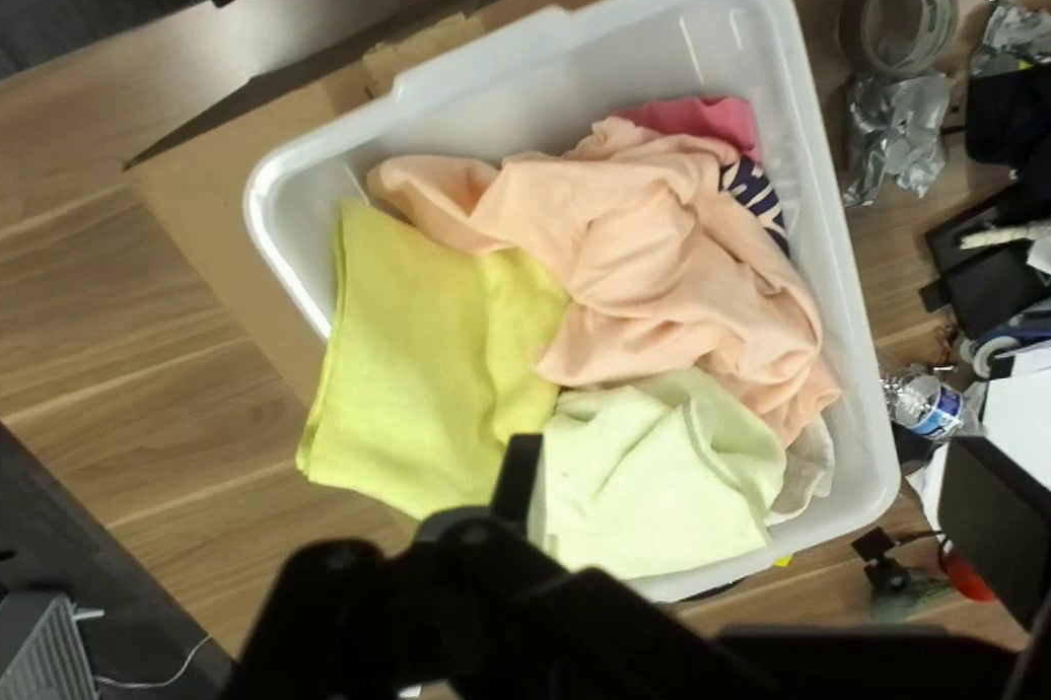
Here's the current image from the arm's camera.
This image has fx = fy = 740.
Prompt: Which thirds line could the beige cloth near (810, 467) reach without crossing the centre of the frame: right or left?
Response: right

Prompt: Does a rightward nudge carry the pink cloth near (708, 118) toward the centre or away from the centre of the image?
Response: away from the centre

